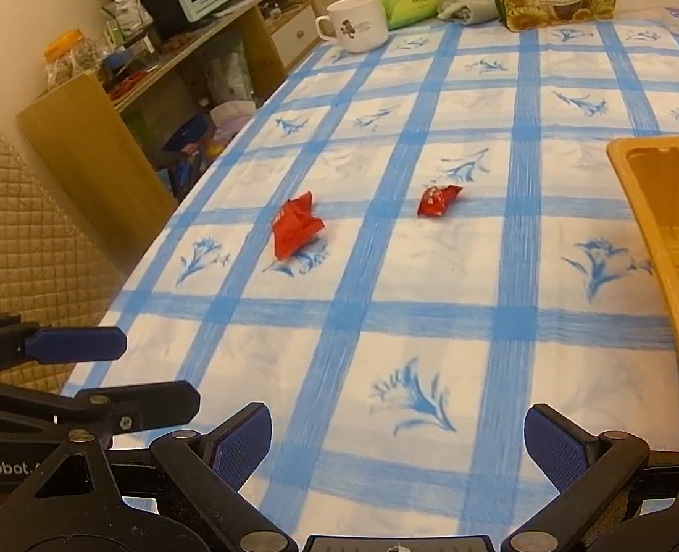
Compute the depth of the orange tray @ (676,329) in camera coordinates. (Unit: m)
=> About 0.170 m
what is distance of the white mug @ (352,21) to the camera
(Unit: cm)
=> About 62.9 cm
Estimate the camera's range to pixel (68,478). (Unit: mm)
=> About 73 mm
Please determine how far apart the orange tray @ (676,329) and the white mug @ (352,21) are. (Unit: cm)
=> About 63.1 cm
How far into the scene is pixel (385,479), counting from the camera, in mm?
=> About 241 mm
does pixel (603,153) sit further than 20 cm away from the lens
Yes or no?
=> Yes
